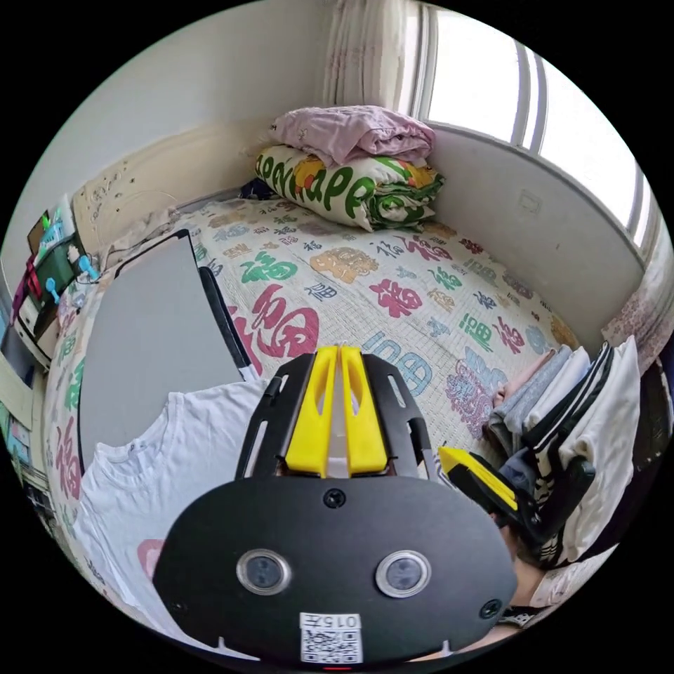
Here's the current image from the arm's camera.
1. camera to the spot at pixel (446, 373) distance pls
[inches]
17.7 in
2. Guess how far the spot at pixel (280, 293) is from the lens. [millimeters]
568 mm
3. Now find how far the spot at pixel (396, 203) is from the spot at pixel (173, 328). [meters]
1.108 m
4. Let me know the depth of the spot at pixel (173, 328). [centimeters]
43.7 cm
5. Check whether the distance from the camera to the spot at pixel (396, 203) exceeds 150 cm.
no
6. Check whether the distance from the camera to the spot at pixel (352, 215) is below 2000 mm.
yes
